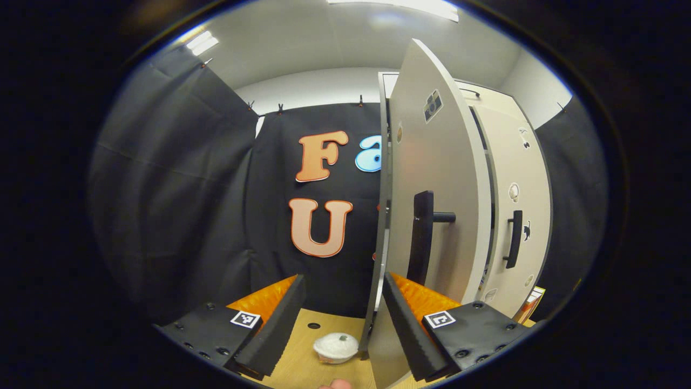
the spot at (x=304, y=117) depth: 101.1 centimetres.
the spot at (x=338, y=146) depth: 89.9 centimetres.
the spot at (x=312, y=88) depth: 133.8 centimetres.
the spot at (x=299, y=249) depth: 85.0 centimetres.
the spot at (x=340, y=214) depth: 82.1 centimetres.
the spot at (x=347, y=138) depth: 90.4 centimetres.
